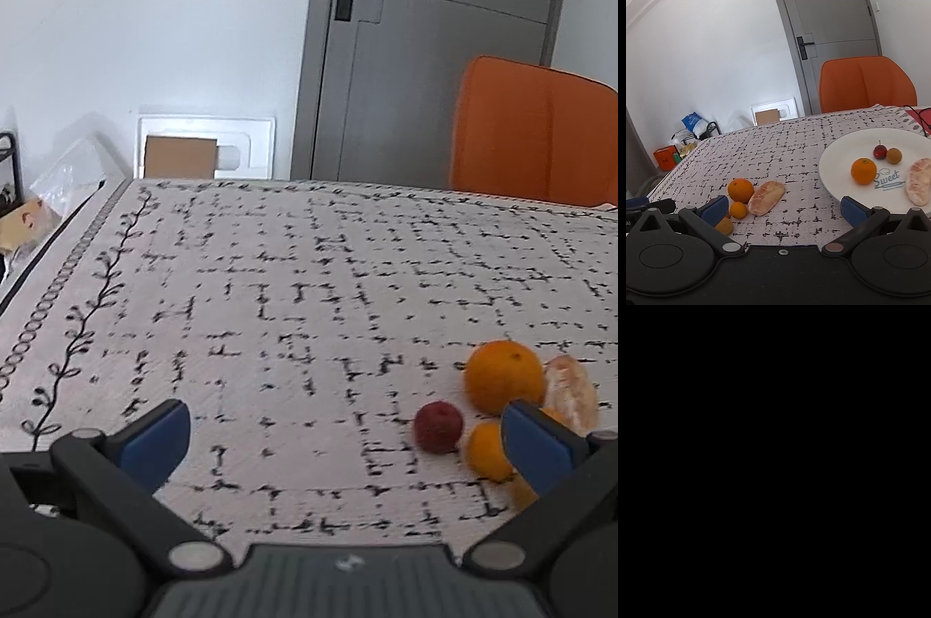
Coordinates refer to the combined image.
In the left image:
- For a two-finger grasp, how wide is the red fruit @ (437, 427)?
- It's about 0.024 m across.
- Guess how far the red fruit @ (437, 427) is from the lens.
- The red fruit @ (437, 427) sits about 0.226 m away.
